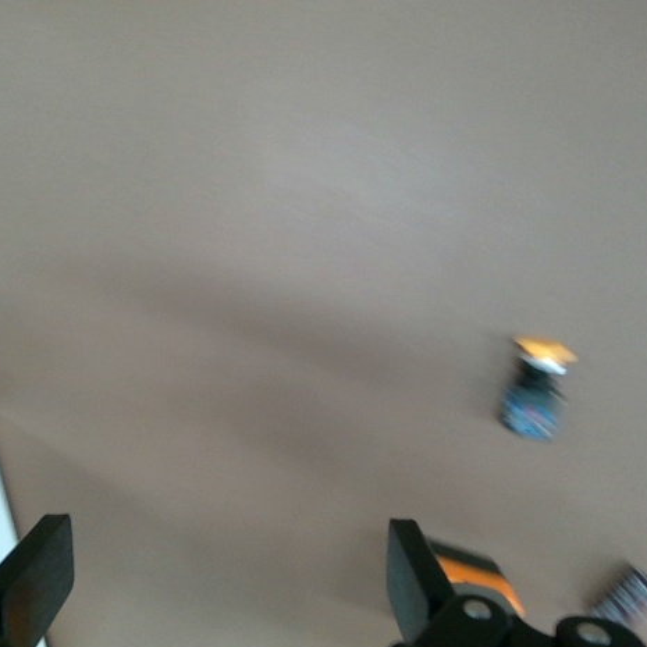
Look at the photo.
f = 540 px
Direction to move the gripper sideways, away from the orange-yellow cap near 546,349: left.
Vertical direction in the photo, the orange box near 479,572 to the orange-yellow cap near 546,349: up.
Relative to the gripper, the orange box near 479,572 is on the right.
